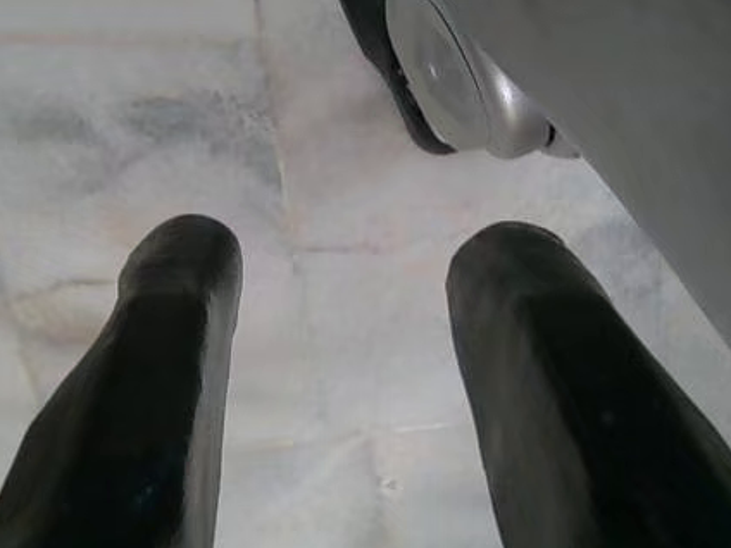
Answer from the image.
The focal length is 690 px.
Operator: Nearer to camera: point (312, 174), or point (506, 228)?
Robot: Point (506, 228).
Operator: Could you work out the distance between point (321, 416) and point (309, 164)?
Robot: Around 0.254 m.
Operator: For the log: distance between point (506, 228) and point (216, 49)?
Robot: Around 0.498 m.
